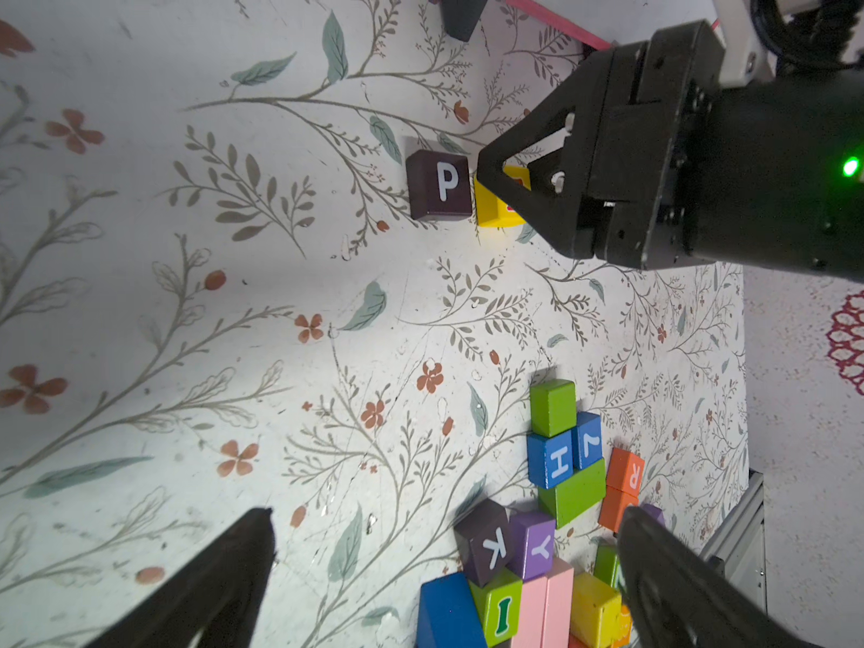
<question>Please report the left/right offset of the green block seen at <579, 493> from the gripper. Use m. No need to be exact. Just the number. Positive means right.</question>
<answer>0.08</answer>
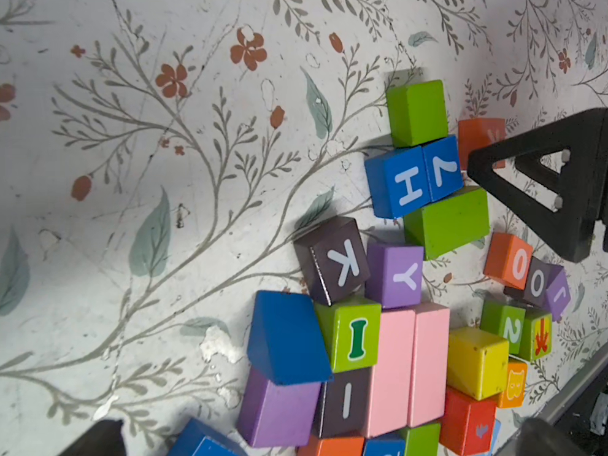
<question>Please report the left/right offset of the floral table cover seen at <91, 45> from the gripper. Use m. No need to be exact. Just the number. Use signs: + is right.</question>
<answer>-0.09</answer>
